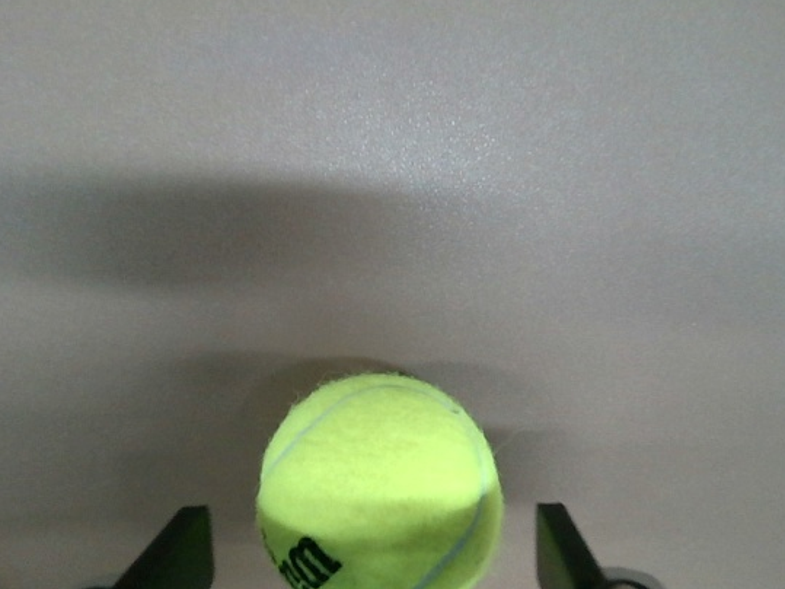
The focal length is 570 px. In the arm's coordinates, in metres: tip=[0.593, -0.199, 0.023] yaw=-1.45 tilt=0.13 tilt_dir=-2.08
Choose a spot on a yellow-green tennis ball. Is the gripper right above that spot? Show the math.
Yellow-green tennis ball: at (380, 499)
Spot straight below the gripper: (374, 518)
Offset right in the picture ~ 0.001 m
Offset up in the picture ~ 0.022 m
Picture right, in the arm's axes = (cos(yaw), sin(yaw)) = (cos(-1.45), sin(-1.45)) = (0.121, -0.993)
Picture up, in the arm's axes = (-sin(yaw), cos(yaw)) = (0.993, 0.121)
Move = offset right * picture right + offset up * picture up = 0.001 * (0.121, -0.993) + 0.022 * (0.993, 0.121) = (0.022, 0.002) m
New position = tip + move = (0.593, -0.199) + (0.022, 0.002) = (0.615, -0.197) m
Length of the move = sqrt(0.022**2 + 0.002**2) = 0.022 m
Lined up (within 0.02 m)? 0.022 >= 0.02, so no
